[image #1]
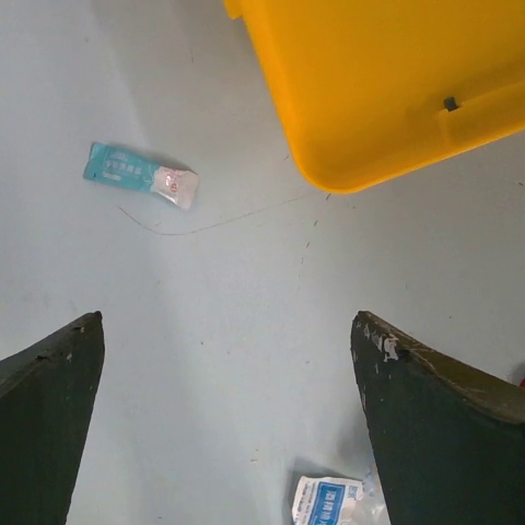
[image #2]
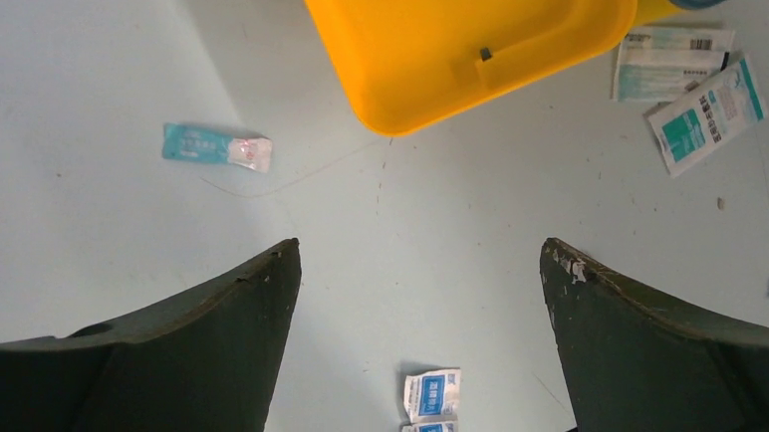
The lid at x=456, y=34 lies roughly 14.7 centimetres from the fingertips.
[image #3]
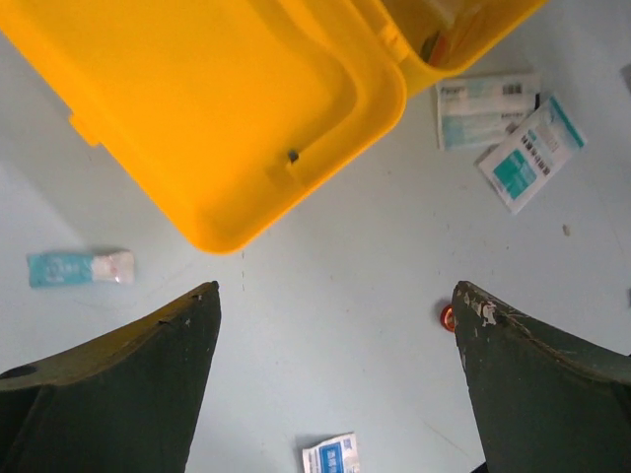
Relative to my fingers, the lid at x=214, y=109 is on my left.
